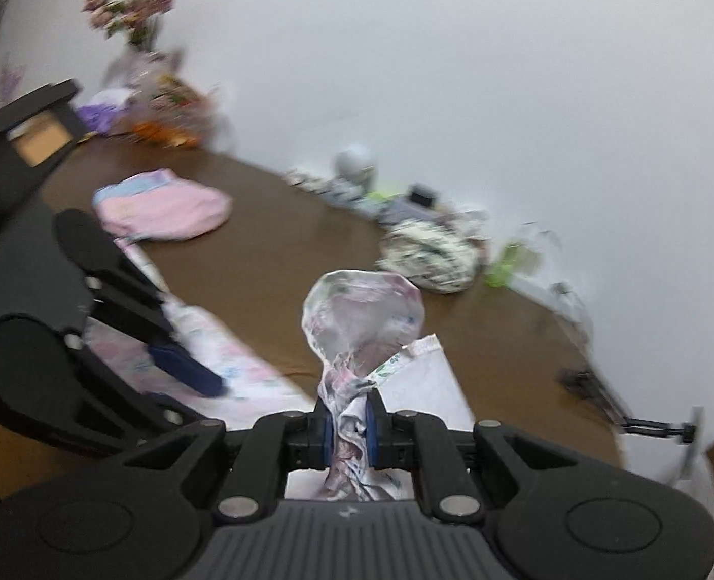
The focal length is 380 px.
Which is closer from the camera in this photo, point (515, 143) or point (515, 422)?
point (515, 422)

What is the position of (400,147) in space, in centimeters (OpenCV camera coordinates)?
(9.2, -29.9, 75.1)

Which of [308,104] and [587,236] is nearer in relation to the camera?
[587,236]

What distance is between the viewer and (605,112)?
0.562 meters

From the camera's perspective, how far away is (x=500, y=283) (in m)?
0.667

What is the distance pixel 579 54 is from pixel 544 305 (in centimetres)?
52.0

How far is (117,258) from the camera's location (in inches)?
7.49

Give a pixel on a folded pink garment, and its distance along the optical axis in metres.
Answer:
[164,208], 0.437 metres

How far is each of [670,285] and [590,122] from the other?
14.99 inches

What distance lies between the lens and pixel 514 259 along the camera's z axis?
655 millimetres

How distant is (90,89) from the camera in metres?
1.034

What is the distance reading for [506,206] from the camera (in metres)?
0.705

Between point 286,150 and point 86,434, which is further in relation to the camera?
point 286,150

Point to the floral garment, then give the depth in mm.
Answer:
[361,316], 158 mm

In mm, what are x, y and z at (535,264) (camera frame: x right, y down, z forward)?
(351, -52, 687)

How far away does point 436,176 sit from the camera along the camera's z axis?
2.432ft

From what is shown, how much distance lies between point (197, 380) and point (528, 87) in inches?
29.24

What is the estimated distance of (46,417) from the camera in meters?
0.100

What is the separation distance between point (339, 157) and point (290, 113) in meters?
0.200
